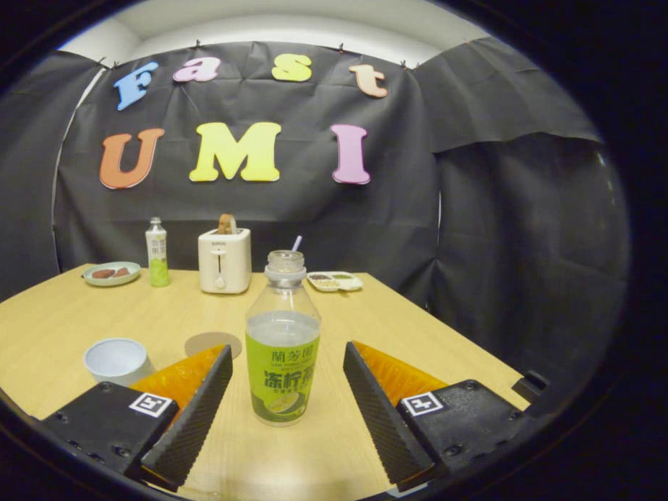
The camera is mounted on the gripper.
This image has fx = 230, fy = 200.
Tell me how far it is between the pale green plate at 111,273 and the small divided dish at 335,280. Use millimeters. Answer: ~724 mm.
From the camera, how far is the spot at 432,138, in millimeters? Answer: ~903 mm.
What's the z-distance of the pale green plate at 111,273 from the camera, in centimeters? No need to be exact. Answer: ~47 cm.
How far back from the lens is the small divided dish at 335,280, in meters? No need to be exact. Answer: ~0.69 m.
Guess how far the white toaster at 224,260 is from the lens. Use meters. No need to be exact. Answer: ~0.51 m.
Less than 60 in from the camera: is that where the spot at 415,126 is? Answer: Yep.
